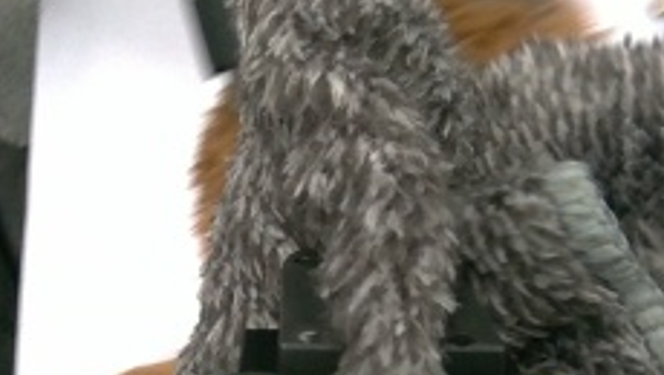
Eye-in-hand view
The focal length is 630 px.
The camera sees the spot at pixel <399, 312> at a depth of 0.08 metres.
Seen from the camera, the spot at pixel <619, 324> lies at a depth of 0.10 metres.
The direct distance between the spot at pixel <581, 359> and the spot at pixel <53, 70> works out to 0.27 metres.
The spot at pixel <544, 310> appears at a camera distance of 0.11 metres.
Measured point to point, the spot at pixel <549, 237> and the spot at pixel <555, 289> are 0.01 metres apart.
